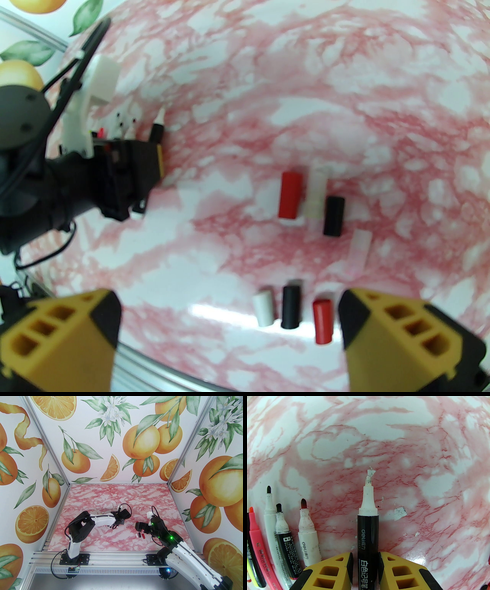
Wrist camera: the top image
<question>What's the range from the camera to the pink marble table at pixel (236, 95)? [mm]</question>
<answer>256 millimeters</answer>
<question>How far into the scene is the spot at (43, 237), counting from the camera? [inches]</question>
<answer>16.5 inches</answer>
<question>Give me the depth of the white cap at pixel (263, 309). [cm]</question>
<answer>19.0 centimeters</answer>
